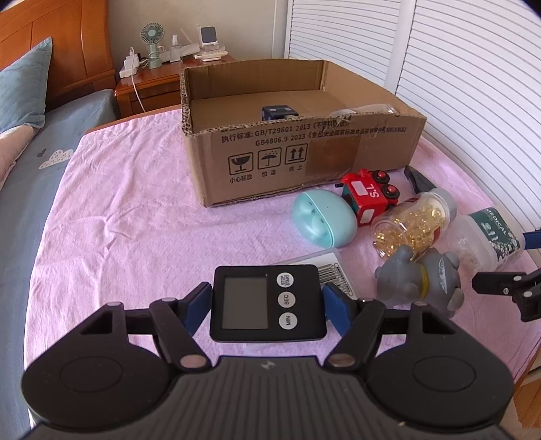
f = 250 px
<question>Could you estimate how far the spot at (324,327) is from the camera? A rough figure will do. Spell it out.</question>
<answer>Thirteen centimetres.</answer>
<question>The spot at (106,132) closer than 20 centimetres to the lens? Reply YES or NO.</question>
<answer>NO.</answer>
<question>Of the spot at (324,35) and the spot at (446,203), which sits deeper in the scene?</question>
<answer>The spot at (324,35).</answer>
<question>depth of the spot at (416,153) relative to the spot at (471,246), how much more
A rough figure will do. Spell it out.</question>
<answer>Fourteen centimetres.</answer>
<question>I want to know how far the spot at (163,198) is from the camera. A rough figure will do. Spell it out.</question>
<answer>Twenty-three centimetres.</answer>
